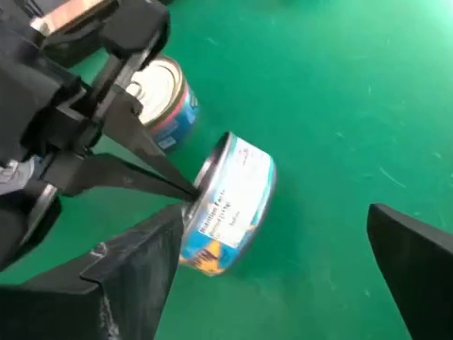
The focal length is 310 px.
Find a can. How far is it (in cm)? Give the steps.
Location: (234, 182)
Edge pixels: (195, 267), (255, 147)
Size in pixels = √((255 − 195)² + (267 − 147)²) = 134 px
Real size ≈ 8.1 cm
Distance from the camera = focal length × real size ÷ size in pixels = 310 × 8.1 ÷ 134 = 18.7 cm
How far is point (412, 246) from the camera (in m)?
0.08
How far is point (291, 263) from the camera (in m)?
0.20
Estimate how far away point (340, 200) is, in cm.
21.6
